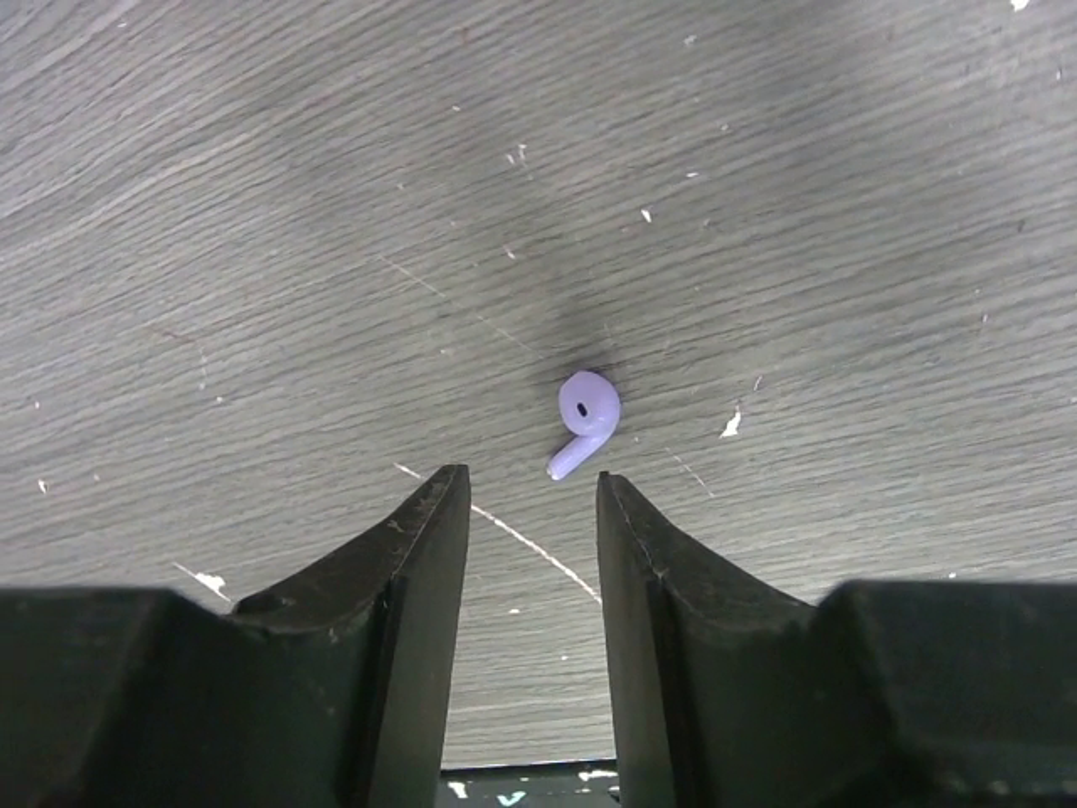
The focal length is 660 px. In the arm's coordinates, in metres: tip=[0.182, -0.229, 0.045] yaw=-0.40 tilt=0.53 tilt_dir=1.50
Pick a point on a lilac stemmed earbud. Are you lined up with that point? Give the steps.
Lilac stemmed earbud: at (589, 403)
Spot straight below the gripper: (554, 423)
Offset right in the image: about 0.012 m
Offset up in the image: about 0.010 m
Image right, in the arm's axes = (cos(yaw), sin(yaw)) = (cos(-0.40), sin(-0.40)) = (0.921, -0.389)
Image up, in the arm's axes = (-sin(yaw), cos(yaw)) = (0.389, 0.921)
Move = offset right * image right + offset up * image up = 0.012 * (0.921, -0.389) + 0.010 * (0.389, 0.921) = (0.015, 0.005) m
Target = tip + move = (0.182, -0.229) + (0.015, 0.005) = (0.197, -0.224) m
Distance to move = sqrt(0.015^2 + 0.005^2) = 0.016 m
Lined up (within 0.02 m)? 0.016 < 0.02, so yes
